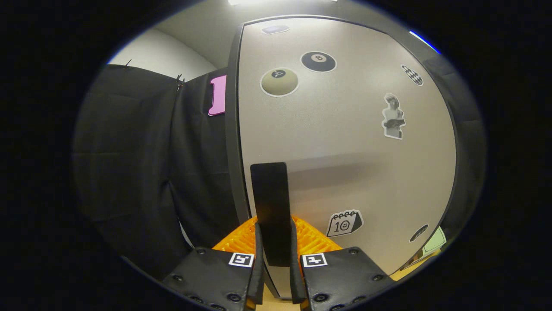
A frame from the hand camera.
How far does the spot at <371, 187> lie from the point of view of this shot? No need to be exact.

12 cm

At what distance from the camera does the spot at <284, 207> appear? No need to be exact.

10 cm

The spot at <226, 172> — depth? No need to be exact.

68 cm

How much distance separates the camera from the spot at <186, 177>? No need to be exact.

68 cm

I'm trying to tell which is farther from the camera, the spot at <183, 182> or the spot at <345, 210>.

the spot at <183, 182>

How far back from the lens is the spot at <287, 149>? No need to be exact.

14 cm

Give the 3D distance separating the spot at <345, 210> and the spot at <226, 172>. No need to be exact.

65 cm

